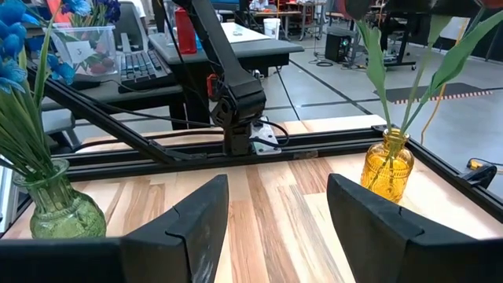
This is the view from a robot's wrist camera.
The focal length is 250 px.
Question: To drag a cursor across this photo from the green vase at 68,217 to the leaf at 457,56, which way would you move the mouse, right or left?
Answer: right

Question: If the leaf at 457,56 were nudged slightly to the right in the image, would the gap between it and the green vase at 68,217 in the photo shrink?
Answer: no

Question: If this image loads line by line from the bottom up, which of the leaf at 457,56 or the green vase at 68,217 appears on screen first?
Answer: the green vase

